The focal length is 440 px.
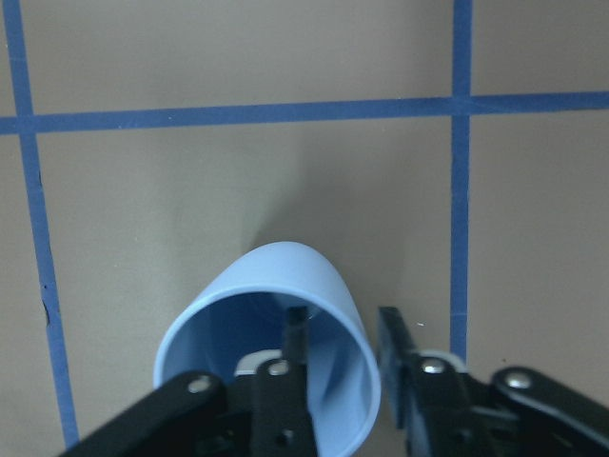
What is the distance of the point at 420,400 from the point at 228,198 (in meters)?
0.166

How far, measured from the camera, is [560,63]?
0.738ft

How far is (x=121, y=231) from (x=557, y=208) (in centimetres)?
23.6

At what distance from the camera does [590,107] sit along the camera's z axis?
0.227 metres

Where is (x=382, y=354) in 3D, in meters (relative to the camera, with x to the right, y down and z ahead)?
(0.025, 0.041, 0.147)

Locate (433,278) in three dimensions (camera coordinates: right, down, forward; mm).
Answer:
(69, 26, 242)

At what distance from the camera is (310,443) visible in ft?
0.274

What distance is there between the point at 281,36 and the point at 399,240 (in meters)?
0.123

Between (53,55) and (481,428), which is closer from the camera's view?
(481,428)

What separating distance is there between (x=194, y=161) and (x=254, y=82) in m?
0.052

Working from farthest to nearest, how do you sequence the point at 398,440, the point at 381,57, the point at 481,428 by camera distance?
the point at 398,440
the point at 381,57
the point at 481,428

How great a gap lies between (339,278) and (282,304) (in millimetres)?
40

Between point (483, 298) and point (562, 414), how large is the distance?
0.154 m

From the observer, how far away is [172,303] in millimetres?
247

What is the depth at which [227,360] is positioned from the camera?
196mm

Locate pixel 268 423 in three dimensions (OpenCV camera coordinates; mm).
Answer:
(-8, 39, 90)

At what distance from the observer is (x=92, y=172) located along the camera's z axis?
23.9 centimetres

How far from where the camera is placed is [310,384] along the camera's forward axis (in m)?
0.194

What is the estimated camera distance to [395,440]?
0.831ft

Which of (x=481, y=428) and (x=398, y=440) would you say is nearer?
(x=481, y=428)

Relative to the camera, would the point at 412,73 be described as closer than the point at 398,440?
Yes

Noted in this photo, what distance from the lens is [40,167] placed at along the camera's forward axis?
0.239 metres

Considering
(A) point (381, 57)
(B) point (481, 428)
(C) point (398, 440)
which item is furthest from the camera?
(C) point (398, 440)
